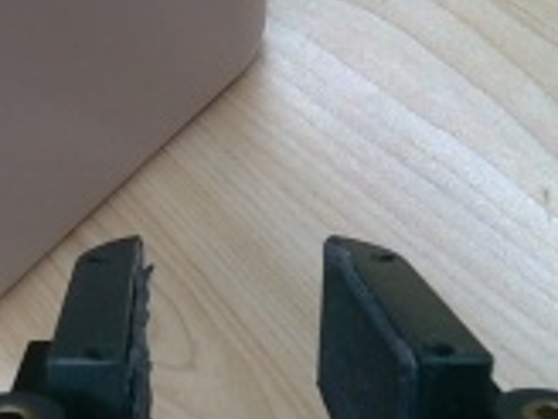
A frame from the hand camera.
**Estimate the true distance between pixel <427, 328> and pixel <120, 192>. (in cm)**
15.2 cm

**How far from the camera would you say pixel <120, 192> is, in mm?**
217 mm

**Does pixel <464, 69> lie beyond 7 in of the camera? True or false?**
true

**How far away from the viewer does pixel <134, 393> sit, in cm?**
7.8 cm

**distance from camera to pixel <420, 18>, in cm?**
23.5 cm

